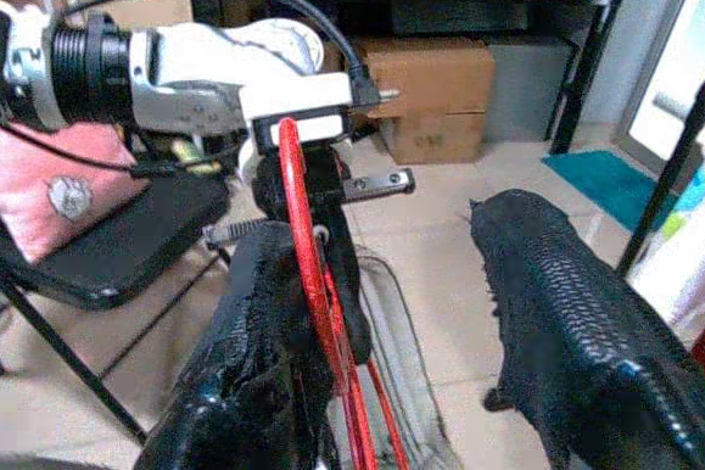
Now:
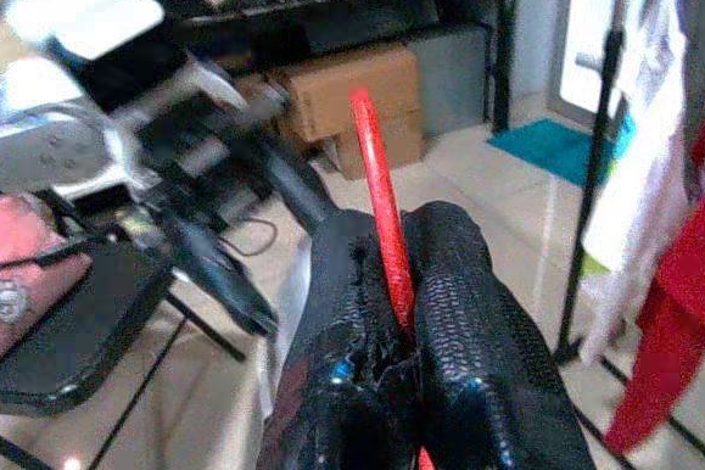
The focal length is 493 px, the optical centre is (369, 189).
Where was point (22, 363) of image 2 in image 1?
[73, 258]
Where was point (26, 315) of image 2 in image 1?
[85, 218]
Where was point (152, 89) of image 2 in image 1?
moved
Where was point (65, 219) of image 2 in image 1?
[133, 136]
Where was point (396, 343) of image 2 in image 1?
on the gripper
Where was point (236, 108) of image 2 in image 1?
moved
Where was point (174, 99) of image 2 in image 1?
moved
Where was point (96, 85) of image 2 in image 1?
moved
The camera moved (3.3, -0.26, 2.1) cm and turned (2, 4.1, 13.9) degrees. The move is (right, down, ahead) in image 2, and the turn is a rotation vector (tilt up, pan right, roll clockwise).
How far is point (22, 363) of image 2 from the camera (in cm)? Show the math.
Match in image 1: (73, 258)
Lens distortion: small
Without the rotation = (73, 258) rotated by (-2, -4.1, -13.9) degrees = (50, 357)
Shift in x = 50 - 22 = 28 px
Pixels from centre = 50 - 369 = -319 px
Depth = (focal length * move right - pixels from centre * move ahead) / shift = (493 * 3.3 - (-319) * 2.1) / 28 = (1626.9 - (-669.9)) / 28 = 2296.8 / 28 = 82.0 cm
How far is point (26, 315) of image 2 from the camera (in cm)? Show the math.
Match in image 1: (85, 218)
Lens distortion: small
Without the rotation = (85, 218) rotated by (-2, -4.1, -13.9) degrees = (53, 312)
Shift in x = 53 - 26 = 27 px
Pixels from centre = 53 - 369 = -316 px
Depth = (focal length * move right - pixels from centre * move ahead) / shift = (493 * 3.3 - (-316) * 2.1) / 27 = (1626.9 - (-663.6)) / 27 = 2290.5 / 27 = 84.8 cm
